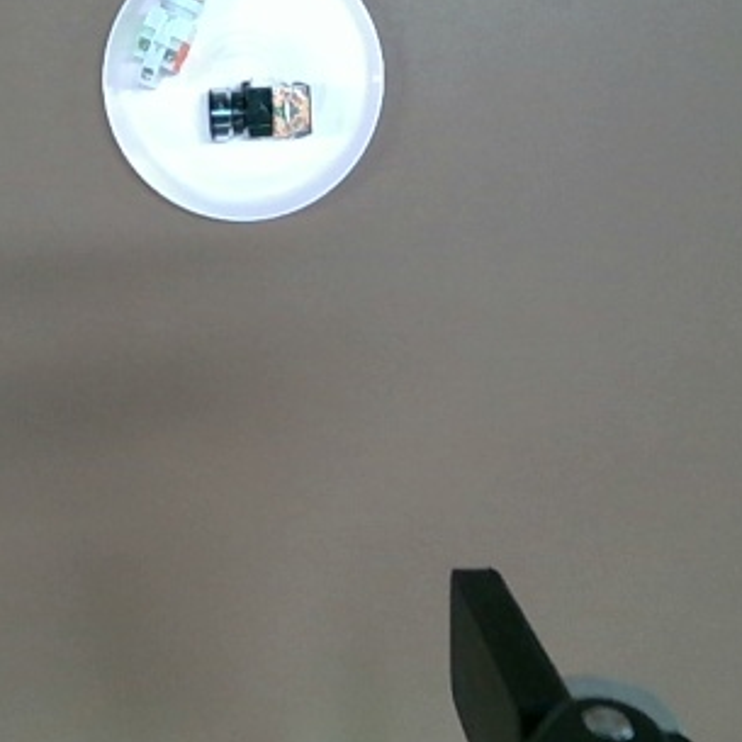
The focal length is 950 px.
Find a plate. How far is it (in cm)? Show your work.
Pixel: (285, 18)
Endpoints: (103, 79), (383, 79)
Apparent size = 383 − 103 = 280 px
True size ≈ 18.4 cm
Distance from the camera = focal length × true size ÷ apparent size = 950 × 18.4 ÷ 280 = 62.4 cm
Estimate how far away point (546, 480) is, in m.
0.670
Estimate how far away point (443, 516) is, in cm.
67.7
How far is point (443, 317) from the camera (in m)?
0.654
